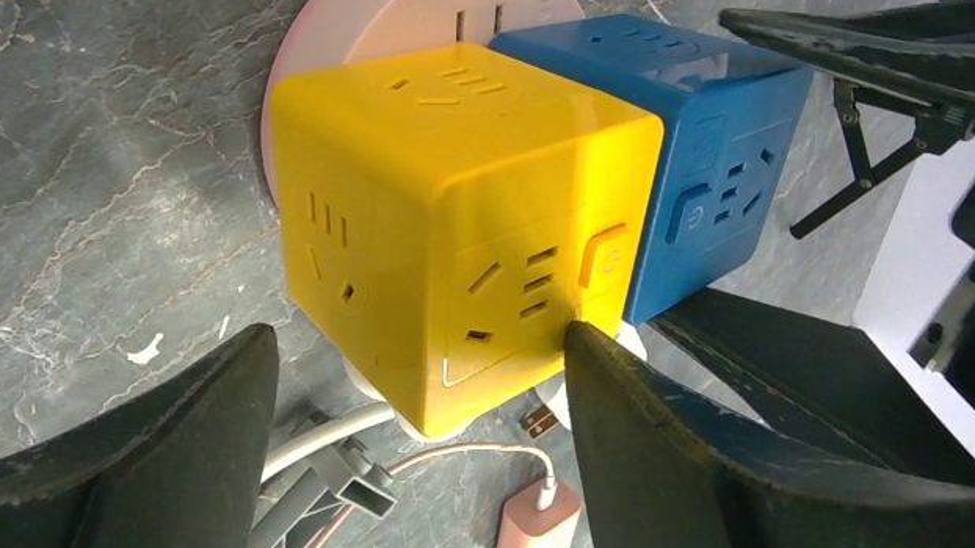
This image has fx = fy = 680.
### Ignore everything else; how wide is the yellow cube at <467, 166>?
Approx. 78 mm.

